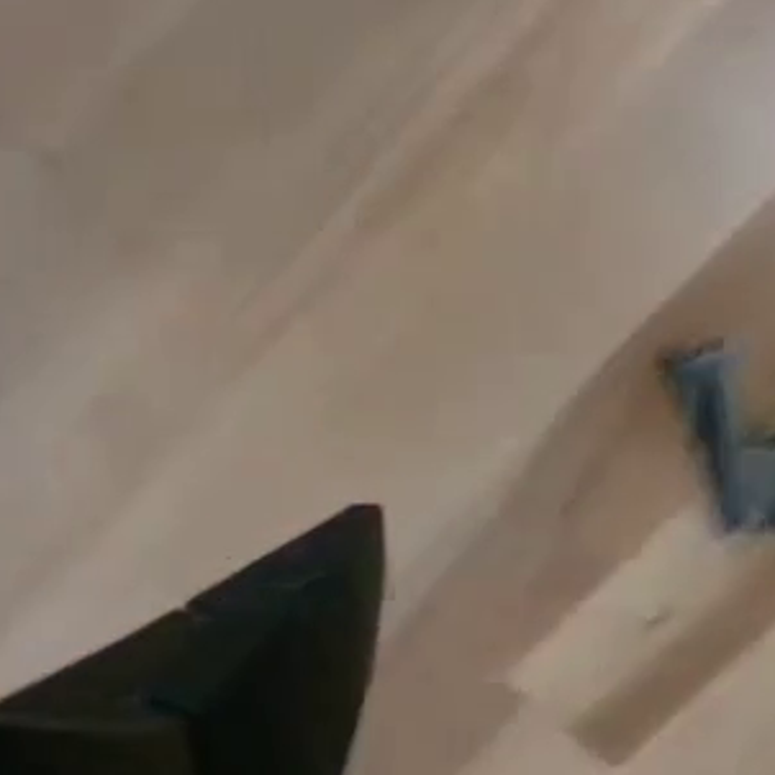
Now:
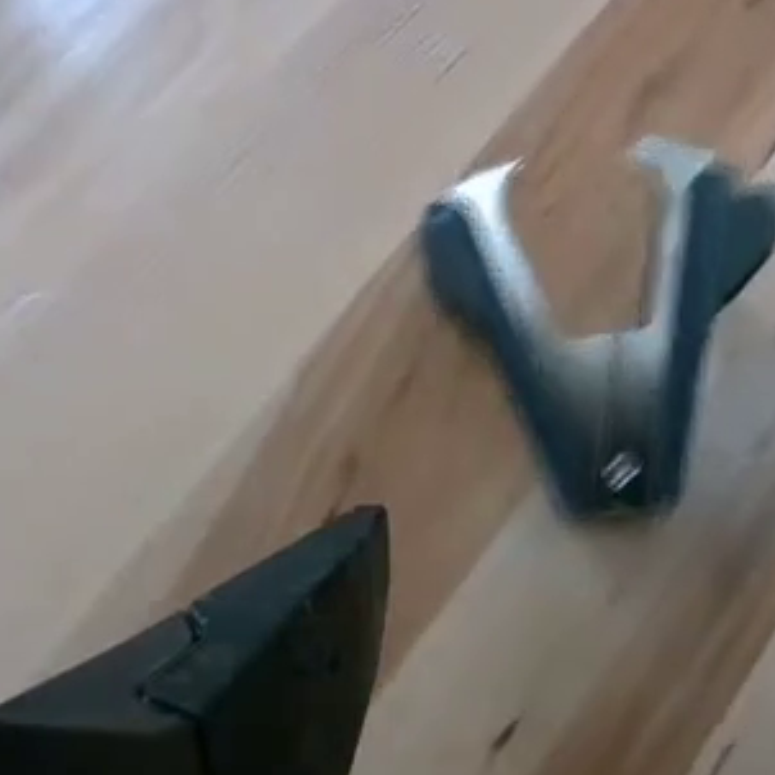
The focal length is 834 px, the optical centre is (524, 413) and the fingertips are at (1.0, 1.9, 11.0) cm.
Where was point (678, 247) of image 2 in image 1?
out of view
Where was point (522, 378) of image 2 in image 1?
[719, 464]
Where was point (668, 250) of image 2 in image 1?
out of view
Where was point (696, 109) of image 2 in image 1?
out of view
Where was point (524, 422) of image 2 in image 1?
[713, 481]
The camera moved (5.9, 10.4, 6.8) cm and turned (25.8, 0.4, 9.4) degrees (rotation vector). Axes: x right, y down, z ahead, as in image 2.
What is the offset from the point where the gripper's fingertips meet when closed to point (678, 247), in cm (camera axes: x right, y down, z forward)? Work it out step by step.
Same point in image 1: out of view, so can't triangulate
Estimated depth ≈ 12.5 cm
Right of the camera = (x - centre x) * depth / focal length = (678 - 524) * 12.5 / 834 = 2.3 cm
Down from the camera = (y - centre y) * depth / focal length = (247 - 413) * 12.5 / 834 = -2.5 cm
Offset = (right, down, depth) - fingertips = (2.3, -2.5, 12.5) - (1.0, 1.9, 11.0) = (1.3, -4.4, 1.5) cm
Between the fingers? no
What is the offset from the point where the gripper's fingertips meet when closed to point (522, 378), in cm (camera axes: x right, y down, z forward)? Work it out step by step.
Same point in image 1: (719, 464)
Lens distortion: small
Without the rotation = (719, 464) rotated by (-25.8, -0.4, -9.4) degrees = (779, 839)
Disparity in y = 839 - 378 = 461 px
Pixels from centre = 839 - 413 = 426 px
Depth = (focal length * move down - pixels from centre * move ahead) / disparity = (834 * 10.4 - 426 * 6.8) / 461 = (8673.6 - 2896.8) / 461 = 5776.8 / 461 = 12.5 cm
Right of the camera = (x - centre x) * depth / focal length = (522 - 524) * 12.5 / 834 = 0.0 cm
Down from the camera = (y - centre y) * depth / focal length = (378 - 413) * 12.5 / 834 = -0.5 cm
Offset = (right, down, depth) - fingertips = (0.0, -0.5, 12.5) - (1.0, 1.9, 11.0) = (-1.0, -2.4, 1.5) cm
Between the fingers? no
